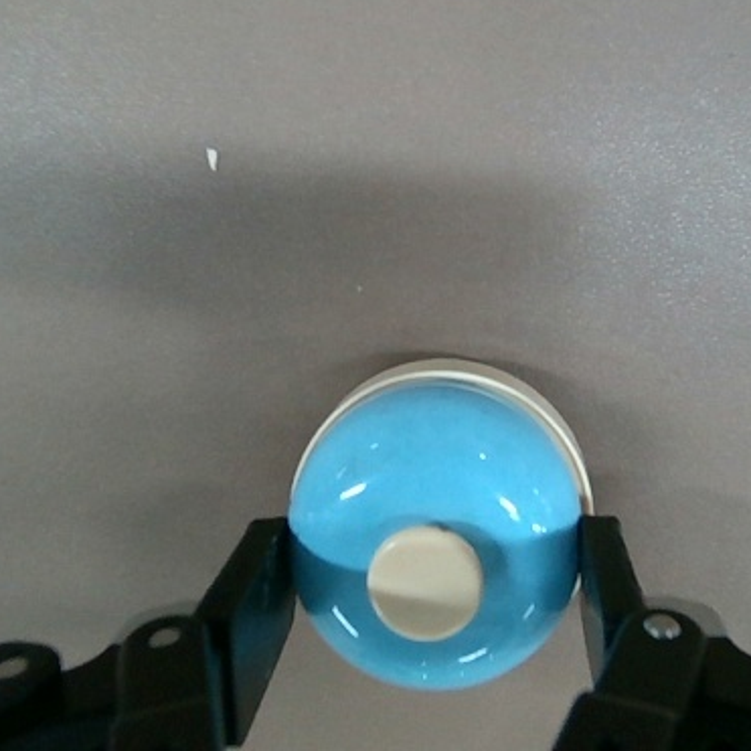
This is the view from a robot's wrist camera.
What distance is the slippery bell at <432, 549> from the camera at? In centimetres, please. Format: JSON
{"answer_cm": 13.2}
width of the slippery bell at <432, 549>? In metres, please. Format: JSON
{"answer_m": 0.053}
